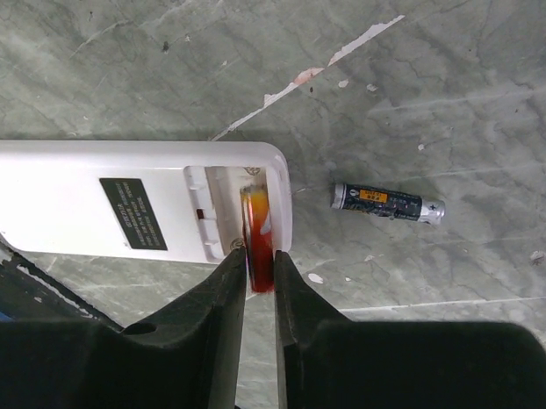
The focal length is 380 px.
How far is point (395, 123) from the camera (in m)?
0.130
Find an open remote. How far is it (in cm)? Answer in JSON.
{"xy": [96, 206], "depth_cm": 15.0}
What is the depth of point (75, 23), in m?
0.123
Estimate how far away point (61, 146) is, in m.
0.145
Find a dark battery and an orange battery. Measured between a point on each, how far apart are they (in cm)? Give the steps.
Dark battery: pixel (389, 203), depth ≈ 14.2 cm
Orange battery: pixel (257, 219), depth ≈ 13.4 cm
Difference in the image plane ≈ 4.9 cm
Depth difference = 14.2 - 13.4 = 0.8 cm
Straight-line distance = √(difference in the image plane² + depth difference²) = √(4.9² + 0.8²) = 5.0 cm
